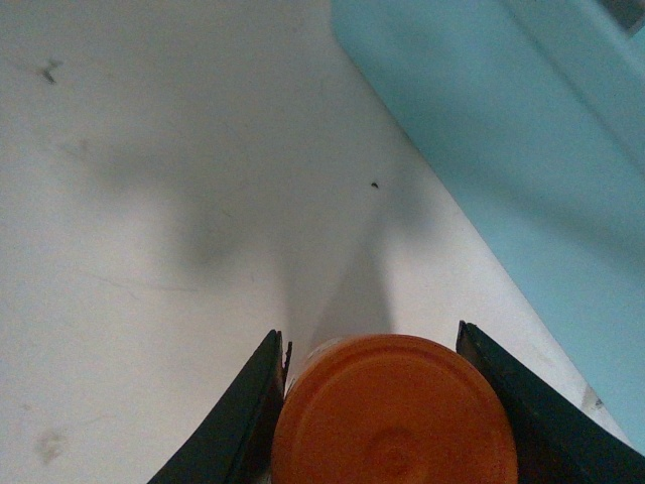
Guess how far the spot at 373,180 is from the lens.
0.181 metres
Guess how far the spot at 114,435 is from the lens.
0.144 metres
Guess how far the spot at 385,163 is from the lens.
0.183 metres
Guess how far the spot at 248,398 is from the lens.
0.073 metres
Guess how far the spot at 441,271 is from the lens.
0.174 metres
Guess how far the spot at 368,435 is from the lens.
0.071 metres
